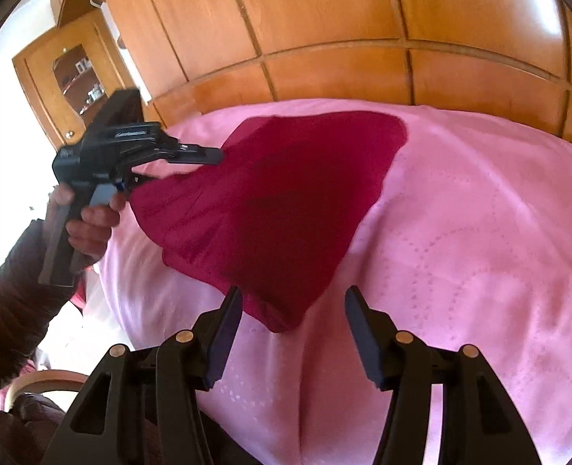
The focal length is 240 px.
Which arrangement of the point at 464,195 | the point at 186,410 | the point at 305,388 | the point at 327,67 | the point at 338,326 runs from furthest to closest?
the point at 327,67 > the point at 464,195 > the point at 338,326 > the point at 305,388 > the point at 186,410

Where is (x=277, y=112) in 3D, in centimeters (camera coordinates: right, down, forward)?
(-1.9, -25.1, 45.5)

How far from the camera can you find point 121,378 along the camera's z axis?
1.97 inches

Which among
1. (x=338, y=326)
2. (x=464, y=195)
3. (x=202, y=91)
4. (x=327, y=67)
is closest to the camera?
(x=338, y=326)

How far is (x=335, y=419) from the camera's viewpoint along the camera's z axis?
4.58 inches

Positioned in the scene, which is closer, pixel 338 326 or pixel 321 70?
pixel 338 326

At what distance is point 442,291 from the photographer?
0.520 ft

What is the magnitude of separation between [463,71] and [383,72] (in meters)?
0.181

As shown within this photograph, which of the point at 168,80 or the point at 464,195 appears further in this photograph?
the point at 168,80

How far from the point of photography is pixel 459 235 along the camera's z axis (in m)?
0.181

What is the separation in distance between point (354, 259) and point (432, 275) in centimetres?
7.2

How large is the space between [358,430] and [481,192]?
256 millimetres

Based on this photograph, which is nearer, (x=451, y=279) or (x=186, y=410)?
(x=186, y=410)

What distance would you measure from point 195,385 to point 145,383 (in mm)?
21

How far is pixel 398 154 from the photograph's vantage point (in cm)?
27.6

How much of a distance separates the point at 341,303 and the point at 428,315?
0.072 meters

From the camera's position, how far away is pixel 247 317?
186 mm

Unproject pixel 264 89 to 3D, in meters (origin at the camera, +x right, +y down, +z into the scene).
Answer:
(-0.063, -0.421, 0.613)

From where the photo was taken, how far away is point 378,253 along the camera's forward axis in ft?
0.661

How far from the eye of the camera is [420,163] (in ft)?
0.833

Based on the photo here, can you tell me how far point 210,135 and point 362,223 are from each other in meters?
0.419

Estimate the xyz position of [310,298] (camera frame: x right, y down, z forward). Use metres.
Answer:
(0.020, 0.052, 0.184)

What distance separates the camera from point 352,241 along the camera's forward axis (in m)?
0.219
